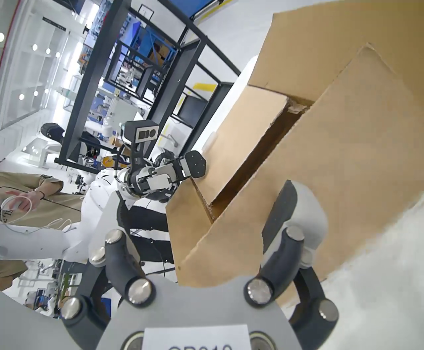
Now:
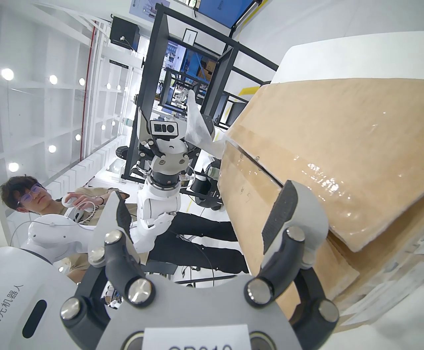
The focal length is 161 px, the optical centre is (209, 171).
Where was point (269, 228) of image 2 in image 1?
on the gripper
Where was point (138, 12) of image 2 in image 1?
out of view
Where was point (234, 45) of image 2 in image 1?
[201, 38]
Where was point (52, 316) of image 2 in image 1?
out of view
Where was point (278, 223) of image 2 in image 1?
on the gripper
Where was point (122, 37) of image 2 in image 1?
out of view
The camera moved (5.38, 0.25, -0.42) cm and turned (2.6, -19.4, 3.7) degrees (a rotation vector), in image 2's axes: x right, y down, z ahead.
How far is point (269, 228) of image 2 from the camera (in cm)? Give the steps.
Same point in image 1: it moves with the camera, so can't triangulate
Depth ≈ 8.7 cm
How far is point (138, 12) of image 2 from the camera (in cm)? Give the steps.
Same point in image 1: out of view, so can't triangulate
Depth ≈ 249.0 cm
